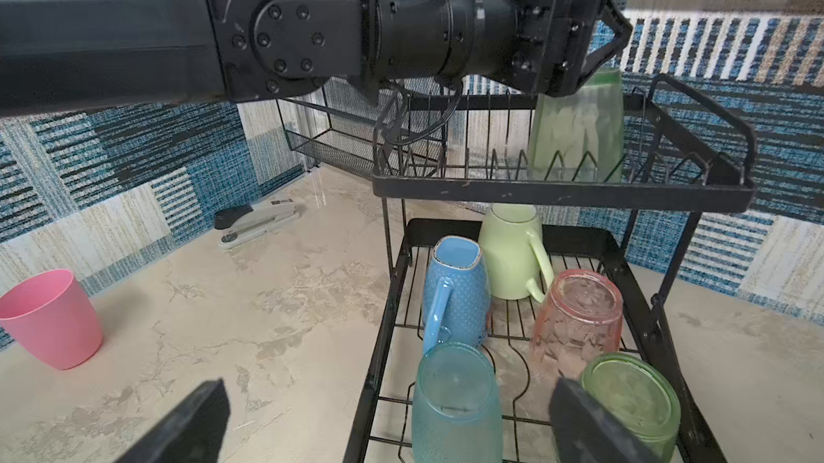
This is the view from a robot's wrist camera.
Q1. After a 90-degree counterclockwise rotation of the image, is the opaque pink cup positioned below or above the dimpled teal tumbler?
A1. Below

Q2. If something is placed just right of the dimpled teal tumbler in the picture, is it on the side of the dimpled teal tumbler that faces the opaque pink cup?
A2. No

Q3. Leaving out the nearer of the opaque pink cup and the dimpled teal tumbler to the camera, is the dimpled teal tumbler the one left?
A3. No

